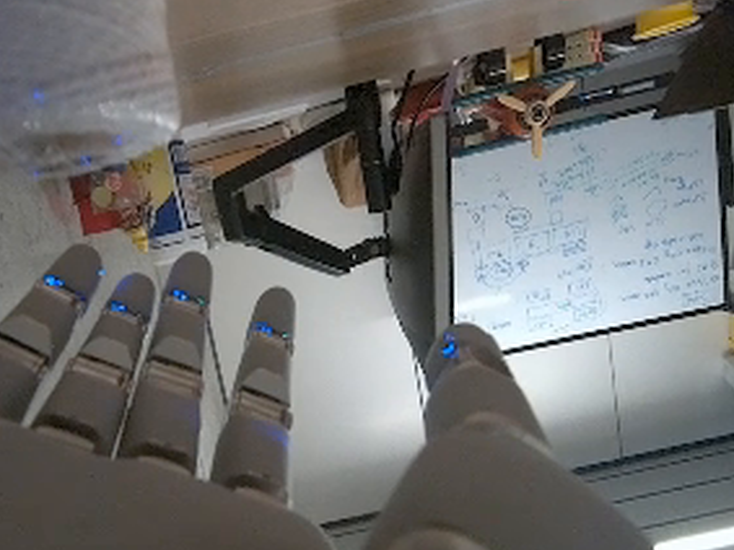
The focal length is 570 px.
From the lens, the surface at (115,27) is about 0.1 metres away.
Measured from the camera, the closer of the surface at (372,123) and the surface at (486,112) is the surface at (372,123).
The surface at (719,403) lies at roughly 2.9 metres from the camera.
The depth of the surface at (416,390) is 2.7 metres.
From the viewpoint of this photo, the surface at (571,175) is 2.4 metres away.
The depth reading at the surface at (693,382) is 2.8 metres.
